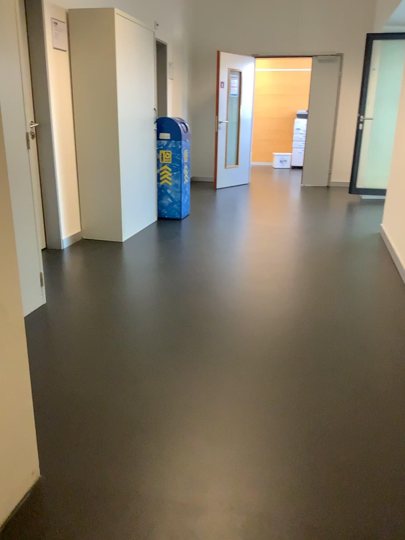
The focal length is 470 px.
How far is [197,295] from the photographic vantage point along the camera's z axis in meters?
3.01

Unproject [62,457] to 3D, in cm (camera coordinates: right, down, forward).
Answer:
(-47, 63, 158)

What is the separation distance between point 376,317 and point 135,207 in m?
2.54

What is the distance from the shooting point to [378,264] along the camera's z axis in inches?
146

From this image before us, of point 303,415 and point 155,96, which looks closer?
point 303,415

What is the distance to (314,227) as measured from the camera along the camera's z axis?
4.86 m

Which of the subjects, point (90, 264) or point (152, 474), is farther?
point (90, 264)

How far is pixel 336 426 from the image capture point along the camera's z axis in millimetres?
1769

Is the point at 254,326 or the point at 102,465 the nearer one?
the point at 102,465

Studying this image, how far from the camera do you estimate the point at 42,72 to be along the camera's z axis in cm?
362

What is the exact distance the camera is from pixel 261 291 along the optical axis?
122 inches

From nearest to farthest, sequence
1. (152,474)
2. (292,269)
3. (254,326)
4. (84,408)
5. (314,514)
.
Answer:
(314,514) < (152,474) < (84,408) < (254,326) < (292,269)

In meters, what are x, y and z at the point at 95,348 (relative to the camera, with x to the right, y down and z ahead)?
(-0.53, 0.39, 2.31)

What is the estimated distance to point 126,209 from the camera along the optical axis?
166 inches

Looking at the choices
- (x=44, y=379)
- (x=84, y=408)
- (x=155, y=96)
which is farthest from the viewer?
(x=155, y=96)

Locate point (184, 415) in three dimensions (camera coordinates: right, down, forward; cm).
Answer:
(-7, 56, 181)

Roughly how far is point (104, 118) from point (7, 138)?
9.81 ft

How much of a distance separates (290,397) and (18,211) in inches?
50.6

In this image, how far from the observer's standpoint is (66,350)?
2.28m

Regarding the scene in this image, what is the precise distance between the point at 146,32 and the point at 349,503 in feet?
14.0

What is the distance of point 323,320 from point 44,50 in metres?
2.91

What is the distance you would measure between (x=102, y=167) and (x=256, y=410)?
9.50ft

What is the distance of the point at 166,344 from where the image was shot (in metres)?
2.38
